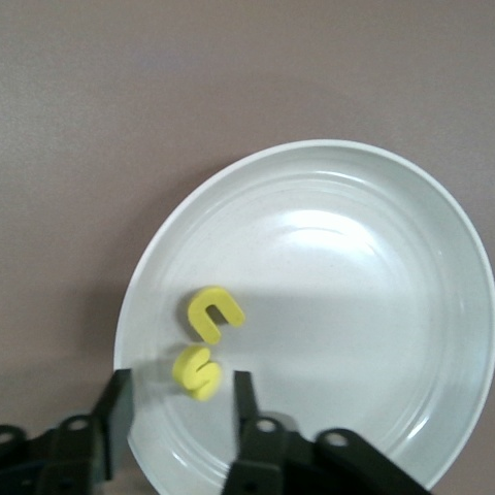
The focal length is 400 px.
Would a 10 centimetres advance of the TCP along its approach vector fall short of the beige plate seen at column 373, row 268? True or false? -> False
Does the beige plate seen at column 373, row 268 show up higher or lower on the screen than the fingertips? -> Higher
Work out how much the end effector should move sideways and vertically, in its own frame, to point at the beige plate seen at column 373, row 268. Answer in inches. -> right 3.9, then up 1.7
